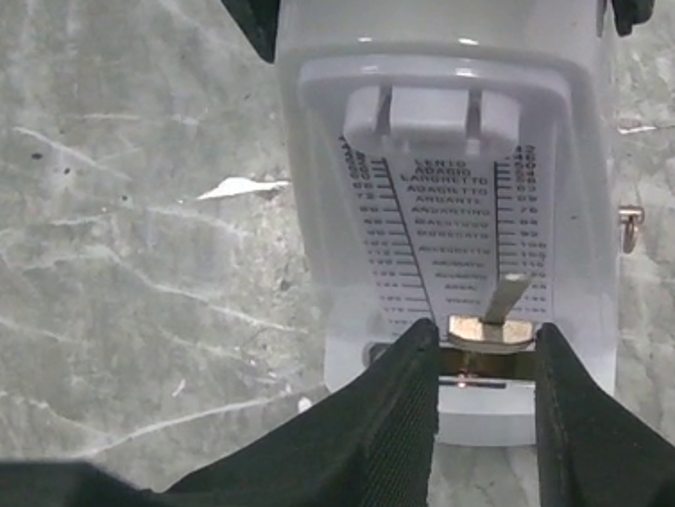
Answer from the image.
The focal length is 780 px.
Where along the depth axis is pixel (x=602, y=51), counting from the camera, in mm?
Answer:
Maybe 93 mm.
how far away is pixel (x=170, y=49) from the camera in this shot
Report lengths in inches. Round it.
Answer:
13 in from the camera.
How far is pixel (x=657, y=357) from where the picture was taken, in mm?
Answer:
Roughly 258 mm from the viewpoint.
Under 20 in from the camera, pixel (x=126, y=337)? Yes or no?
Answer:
Yes
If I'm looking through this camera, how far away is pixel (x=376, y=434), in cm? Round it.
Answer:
Looks like 9 cm.
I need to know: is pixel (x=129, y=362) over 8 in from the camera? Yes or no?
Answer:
Yes
